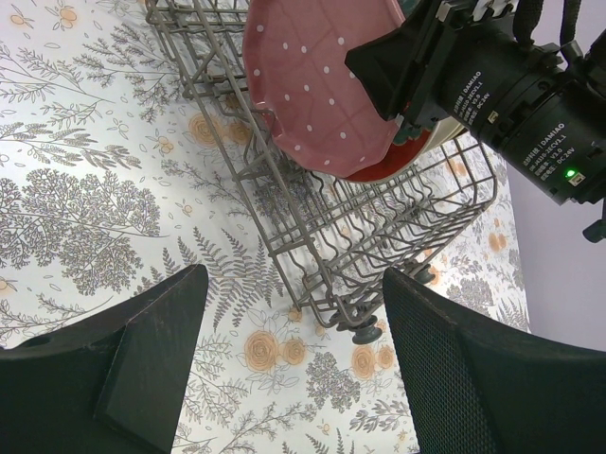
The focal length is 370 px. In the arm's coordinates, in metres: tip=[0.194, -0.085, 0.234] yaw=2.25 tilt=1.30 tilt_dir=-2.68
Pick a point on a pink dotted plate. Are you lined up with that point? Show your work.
Pink dotted plate: pixel (329, 128)
Going straight down, the gripper lands at: (132, 319)
Offset right in the picture ≈ 0.127 m
Offset up in the picture ≈ 0.186 m
Picture right, in the arm's axes = (cos(yaw), sin(yaw)) = (cos(2.25), sin(2.25)) = (-0.628, 0.778)
Picture up, in the arm's axes = (-sin(yaw), cos(yaw)) = (-0.778, -0.628)
Move = offset right × picture right + offset up × picture up = 0.127 × (-0.628, 0.778) + 0.186 × (-0.778, -0.628) = (-0.224, -0.018) m
New position = tip + move = (0.194, -0.085) + (-0.224, -0.018) = (-0.030, -0.103) m
Length of the move = √((-0.224)² + (-0.018)²) = 0.225 m
Lined up (within 0.02 m)? 0.225 ≥ 0.02, so no
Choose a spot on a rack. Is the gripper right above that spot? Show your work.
Rack: pixel (333, 232)
Going straight down, the gripper lands at: (132, 319)
Offset right in the picture ≈ 0.223 m
Offset up in the picture ≈ 0.125 m
Picture right, in the arm's axes = (cos(yaw), sin(yaw)) = (cos(2.25), sin(2.25)) = (-0.628, 0.778)
Picture up, in the arm's axes = (-sin(yaw), cos(yaw)) = (-0.778, -0.628)
Move = offset right × picture right + offset up × picture up = 0.223 × (-0.628, 0.778) + 0.125 × (-0.778, -0.628) = (-0.237, 0.095) m
New position = tip + move = (0.194, -0.085) + (-0.237, 0.095) = (-0.043, 0.010) m
Length of the move = √((-0.237)² + 0.095²) = 0.255 m
Lined up (within 0.02 m)? 0.255 ≥ 0.02, so no
